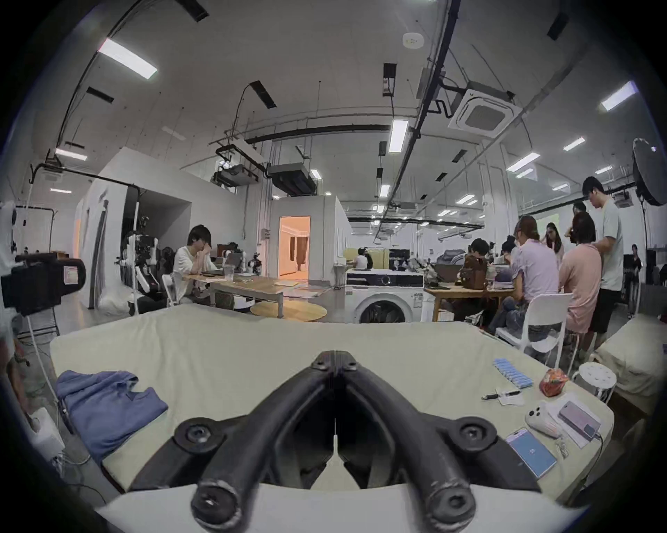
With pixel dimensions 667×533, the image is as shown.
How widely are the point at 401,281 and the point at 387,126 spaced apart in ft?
11.64

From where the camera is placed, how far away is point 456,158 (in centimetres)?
602.3

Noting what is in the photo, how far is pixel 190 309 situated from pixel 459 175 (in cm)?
836.9

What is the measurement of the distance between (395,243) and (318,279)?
3.74 meters

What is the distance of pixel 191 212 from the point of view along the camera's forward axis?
13.281ft

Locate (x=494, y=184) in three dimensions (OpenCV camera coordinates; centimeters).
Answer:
(518.9, -267.8, 462.3)

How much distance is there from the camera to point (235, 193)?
5.67 meters

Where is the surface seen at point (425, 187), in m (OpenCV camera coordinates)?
(4.253, -3.676, 8.099)

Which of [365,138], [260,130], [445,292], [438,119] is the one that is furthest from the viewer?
[365,138]

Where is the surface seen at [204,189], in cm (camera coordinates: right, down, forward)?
(-353.8, -212.6, 442.3)

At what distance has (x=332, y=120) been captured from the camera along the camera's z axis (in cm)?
469.5

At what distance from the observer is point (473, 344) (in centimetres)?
71.2

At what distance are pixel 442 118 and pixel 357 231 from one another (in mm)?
5410

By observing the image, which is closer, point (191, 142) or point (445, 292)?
point (445, 292)

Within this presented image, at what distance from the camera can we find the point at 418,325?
1.06m

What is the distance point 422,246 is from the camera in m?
7.73

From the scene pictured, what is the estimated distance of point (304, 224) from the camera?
669.3 centimetres

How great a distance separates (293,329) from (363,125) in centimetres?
407.2

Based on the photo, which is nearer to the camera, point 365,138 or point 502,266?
point 502,266

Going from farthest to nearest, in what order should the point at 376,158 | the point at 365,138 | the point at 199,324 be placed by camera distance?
1. the point at 376,158
2. the point at 365,138
3. the point at 199,324

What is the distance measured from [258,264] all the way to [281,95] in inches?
176.63

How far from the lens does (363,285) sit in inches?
55.28

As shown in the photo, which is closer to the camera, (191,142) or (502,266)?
(502,266)
